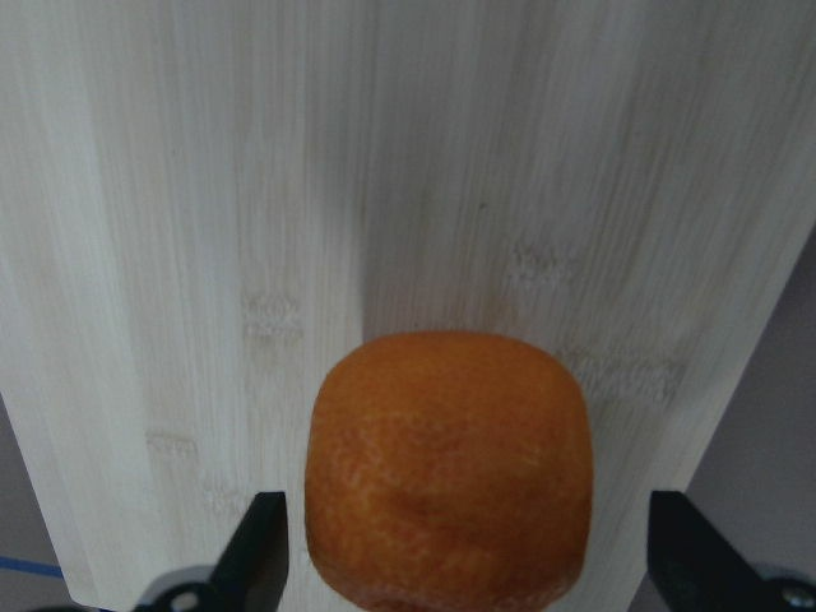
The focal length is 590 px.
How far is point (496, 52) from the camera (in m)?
0.14
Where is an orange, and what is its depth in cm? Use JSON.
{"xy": [449, 462], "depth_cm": 12.5}
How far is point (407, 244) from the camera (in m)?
0.16
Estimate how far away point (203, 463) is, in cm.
21.9
